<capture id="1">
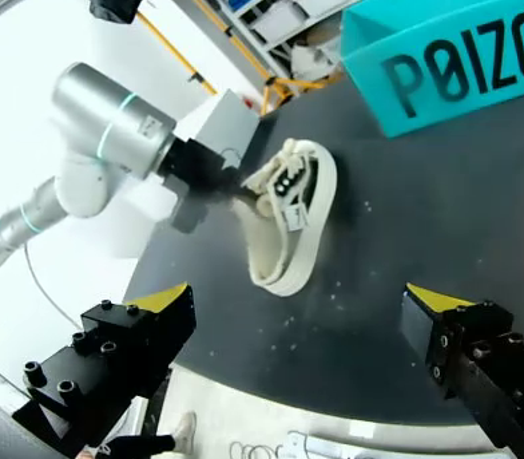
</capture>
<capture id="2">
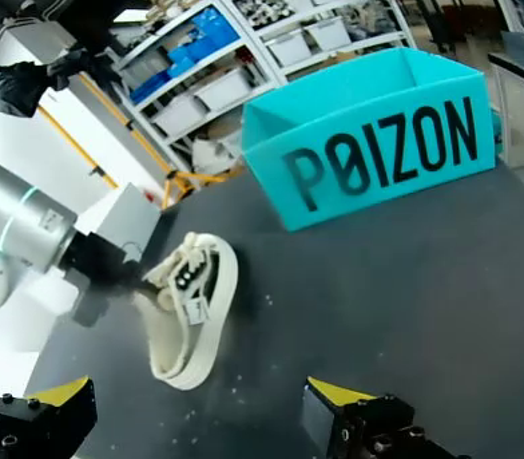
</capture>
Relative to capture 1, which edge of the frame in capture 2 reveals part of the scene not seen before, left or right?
Right
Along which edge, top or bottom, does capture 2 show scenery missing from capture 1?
Top
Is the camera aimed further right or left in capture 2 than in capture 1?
Right
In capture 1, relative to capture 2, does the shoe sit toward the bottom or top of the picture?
Top
